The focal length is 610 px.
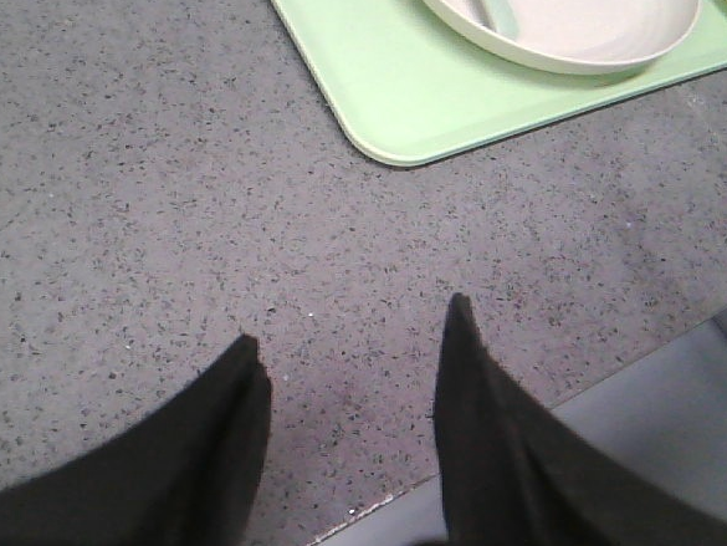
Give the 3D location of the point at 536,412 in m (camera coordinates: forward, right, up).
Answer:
(0.093, 0.026, -0.021)

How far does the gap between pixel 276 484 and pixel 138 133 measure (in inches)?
7.36

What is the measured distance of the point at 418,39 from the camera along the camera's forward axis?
378mm

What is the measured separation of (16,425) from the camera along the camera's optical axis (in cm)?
24.6

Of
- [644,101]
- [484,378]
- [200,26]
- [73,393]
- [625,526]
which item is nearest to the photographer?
[625,526]

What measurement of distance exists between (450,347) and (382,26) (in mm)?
299

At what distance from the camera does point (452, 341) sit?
0.131m

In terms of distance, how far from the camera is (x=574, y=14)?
0.418m

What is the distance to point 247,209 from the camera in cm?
30.8

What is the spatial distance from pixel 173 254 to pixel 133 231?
22 millimetres

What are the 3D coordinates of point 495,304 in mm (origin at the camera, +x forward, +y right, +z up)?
(312, 67, -16)

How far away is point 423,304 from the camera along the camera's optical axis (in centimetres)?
30.4

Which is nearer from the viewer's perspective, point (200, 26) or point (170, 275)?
point (170, 275)

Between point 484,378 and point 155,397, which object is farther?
point 155,397

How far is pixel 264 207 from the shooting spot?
31.0cm

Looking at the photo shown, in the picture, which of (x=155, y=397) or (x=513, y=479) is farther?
(x=155, y=397)

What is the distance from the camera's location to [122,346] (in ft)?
0.877

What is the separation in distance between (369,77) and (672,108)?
20.6cm

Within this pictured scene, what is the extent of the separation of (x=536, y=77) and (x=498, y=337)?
0.180 metres

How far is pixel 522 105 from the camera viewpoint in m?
0.371

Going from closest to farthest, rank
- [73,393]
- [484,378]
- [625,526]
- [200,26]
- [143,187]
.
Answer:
[625,526], [484,378], [73,393], [143,187], [200,26]

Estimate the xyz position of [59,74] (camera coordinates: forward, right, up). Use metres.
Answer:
(0.320, -0.160, 0.105)

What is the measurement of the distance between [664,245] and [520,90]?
126 millimetres
